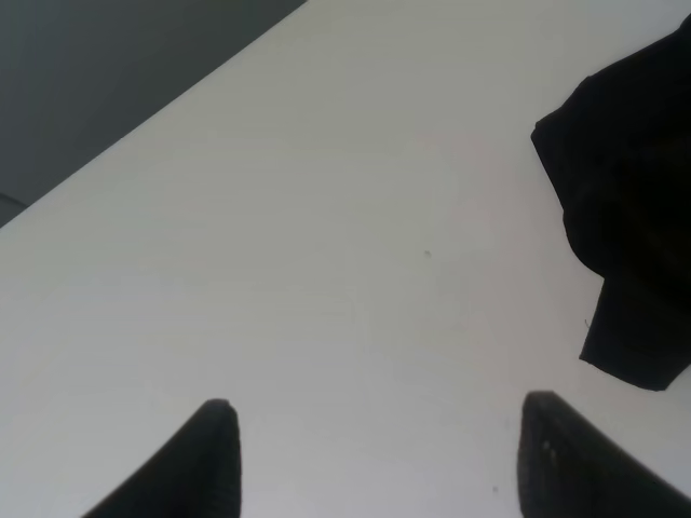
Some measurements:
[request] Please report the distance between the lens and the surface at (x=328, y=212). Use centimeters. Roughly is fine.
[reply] approx. 39 cm
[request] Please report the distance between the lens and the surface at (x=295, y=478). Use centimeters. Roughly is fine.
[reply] approx. 36 cm
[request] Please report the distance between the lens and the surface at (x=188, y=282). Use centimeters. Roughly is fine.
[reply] approx. 40 cm
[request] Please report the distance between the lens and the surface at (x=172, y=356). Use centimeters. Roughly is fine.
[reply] approx. 39 cm
